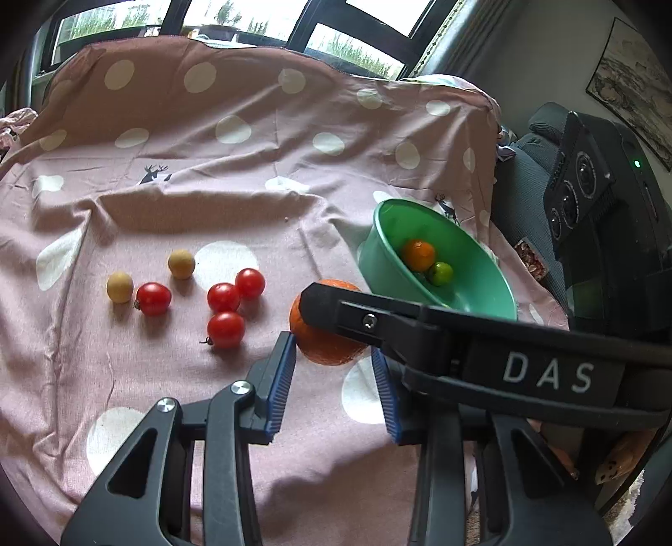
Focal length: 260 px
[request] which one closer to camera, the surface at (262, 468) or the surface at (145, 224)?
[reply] surface at (262, 468)
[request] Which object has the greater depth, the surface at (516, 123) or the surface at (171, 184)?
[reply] surface at (516, 123)
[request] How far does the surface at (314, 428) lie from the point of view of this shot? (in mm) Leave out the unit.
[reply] 164
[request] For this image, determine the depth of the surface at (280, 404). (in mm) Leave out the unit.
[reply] 79
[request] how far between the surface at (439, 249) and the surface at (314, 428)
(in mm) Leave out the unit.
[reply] 297
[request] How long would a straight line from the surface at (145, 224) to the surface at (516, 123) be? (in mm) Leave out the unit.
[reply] 1448
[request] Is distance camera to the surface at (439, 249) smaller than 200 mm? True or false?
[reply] False
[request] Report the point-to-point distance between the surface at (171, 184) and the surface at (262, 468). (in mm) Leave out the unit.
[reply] 288
